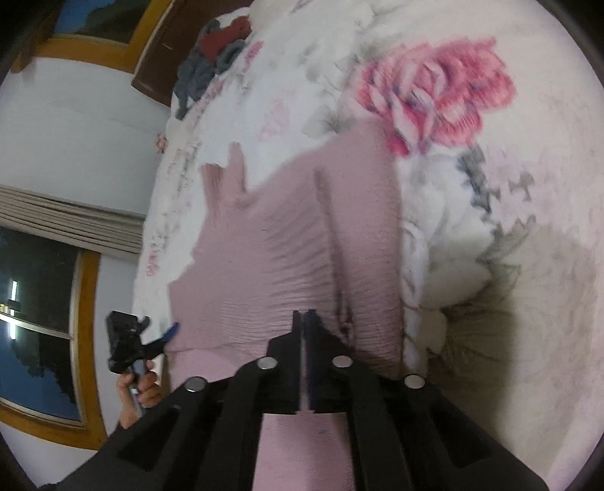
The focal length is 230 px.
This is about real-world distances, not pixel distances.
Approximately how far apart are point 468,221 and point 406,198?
0.111 feet

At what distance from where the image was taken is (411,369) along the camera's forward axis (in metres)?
0.084

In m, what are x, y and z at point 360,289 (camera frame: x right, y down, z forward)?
(0.028, 0.017, 0.112)

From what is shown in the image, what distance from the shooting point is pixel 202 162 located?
46.9 centimetres

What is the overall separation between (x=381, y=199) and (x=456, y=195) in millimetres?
39

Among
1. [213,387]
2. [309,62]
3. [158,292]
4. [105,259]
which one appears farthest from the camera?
[105,259]

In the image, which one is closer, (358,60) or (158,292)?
(358,60)

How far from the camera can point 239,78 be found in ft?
1.447

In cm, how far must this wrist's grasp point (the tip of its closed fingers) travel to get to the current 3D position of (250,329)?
8.8

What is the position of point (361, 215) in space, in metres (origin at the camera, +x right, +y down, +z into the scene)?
(0.030, -0.021, 0.116)

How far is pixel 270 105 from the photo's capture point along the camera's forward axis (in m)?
0.253

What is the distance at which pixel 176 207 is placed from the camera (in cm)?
56.1

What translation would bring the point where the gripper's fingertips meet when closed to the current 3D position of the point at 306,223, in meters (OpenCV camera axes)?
(0.001, -0.058, 0.020)

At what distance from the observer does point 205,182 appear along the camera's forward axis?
1.070ft

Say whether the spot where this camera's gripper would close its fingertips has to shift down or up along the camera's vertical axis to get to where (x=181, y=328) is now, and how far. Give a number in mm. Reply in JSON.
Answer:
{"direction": "down", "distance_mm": 97}

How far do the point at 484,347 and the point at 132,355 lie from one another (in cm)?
46.5

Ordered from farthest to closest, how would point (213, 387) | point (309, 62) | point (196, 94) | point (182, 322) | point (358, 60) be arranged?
point (196, 94) → point (182, 322) → point (309, 62) → point (358, 60) → point (213, 387)

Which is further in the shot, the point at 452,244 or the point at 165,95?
the point at 165,95

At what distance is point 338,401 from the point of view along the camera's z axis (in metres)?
0.067

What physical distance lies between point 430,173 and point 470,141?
27mm

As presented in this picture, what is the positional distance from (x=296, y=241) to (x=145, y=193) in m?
1.870

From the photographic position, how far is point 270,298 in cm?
17.6

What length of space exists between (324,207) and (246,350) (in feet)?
0.479

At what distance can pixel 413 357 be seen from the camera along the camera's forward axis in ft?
0.279

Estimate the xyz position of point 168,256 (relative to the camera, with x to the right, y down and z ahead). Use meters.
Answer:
(-0.349, 0.001, 0.528)

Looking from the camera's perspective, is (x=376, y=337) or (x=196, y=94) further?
(x=196, y=94)

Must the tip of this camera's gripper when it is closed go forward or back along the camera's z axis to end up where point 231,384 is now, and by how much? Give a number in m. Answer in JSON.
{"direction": "back", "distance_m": 0.063}
